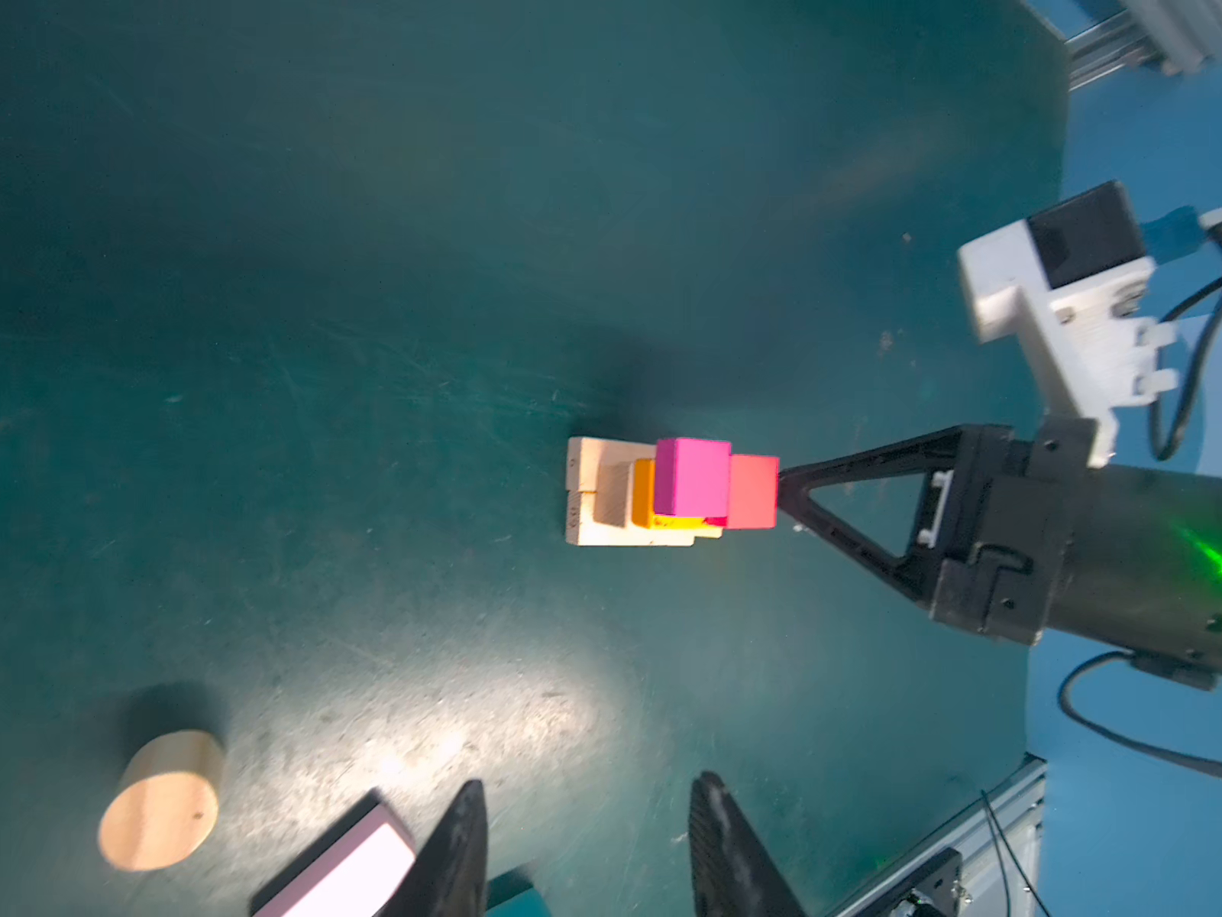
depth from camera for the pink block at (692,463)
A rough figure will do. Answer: 8 inches
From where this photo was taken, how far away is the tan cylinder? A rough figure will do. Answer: 6 inches
